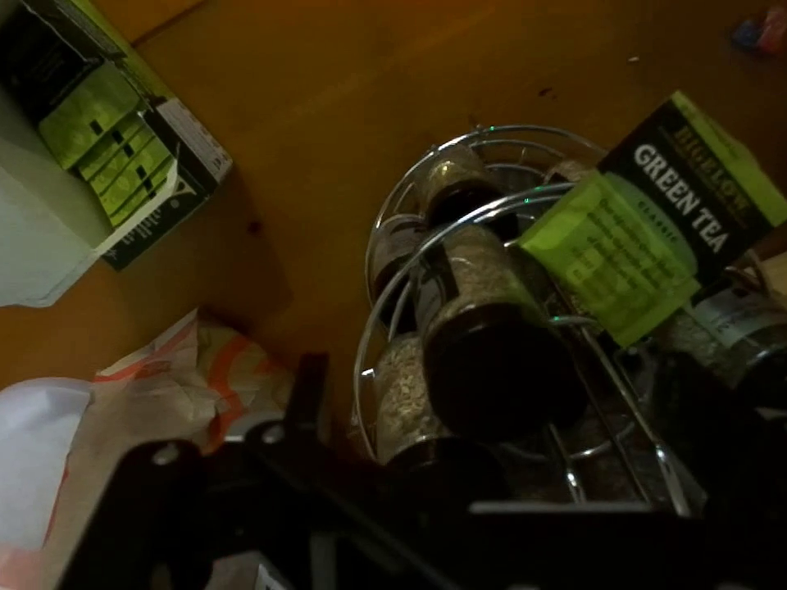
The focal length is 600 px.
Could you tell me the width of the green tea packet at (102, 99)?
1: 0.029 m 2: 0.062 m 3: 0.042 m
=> 1
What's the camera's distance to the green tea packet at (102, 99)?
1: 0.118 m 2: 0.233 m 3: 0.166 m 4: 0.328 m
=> 4
